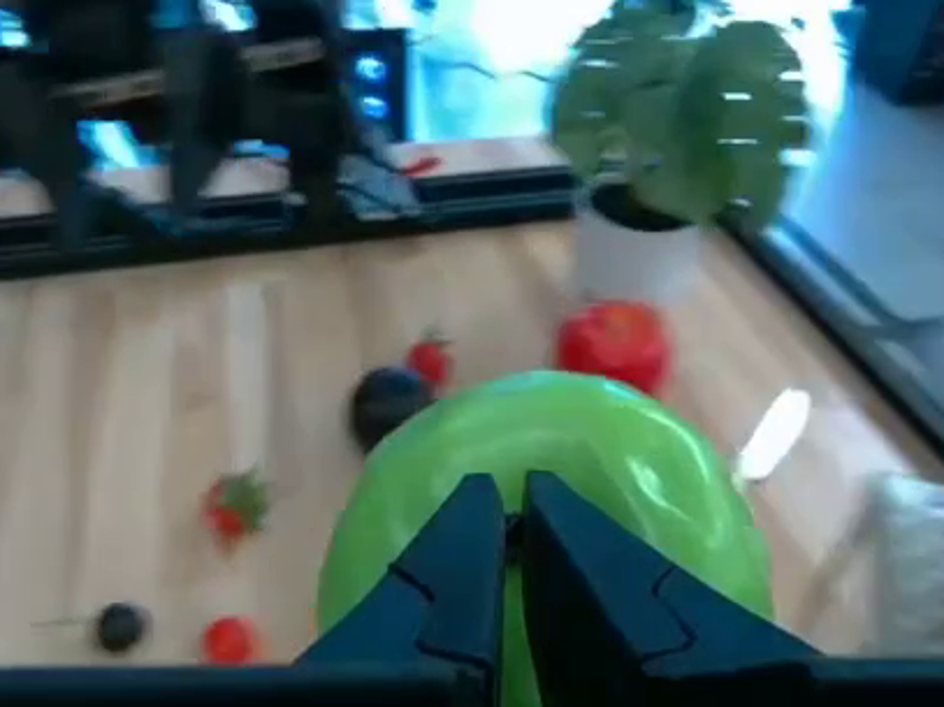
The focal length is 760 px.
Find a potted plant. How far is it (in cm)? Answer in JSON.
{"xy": [676, 103], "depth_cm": 44.5}
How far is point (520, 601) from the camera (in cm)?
9.8
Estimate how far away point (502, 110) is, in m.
2.810
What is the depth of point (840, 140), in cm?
294.4
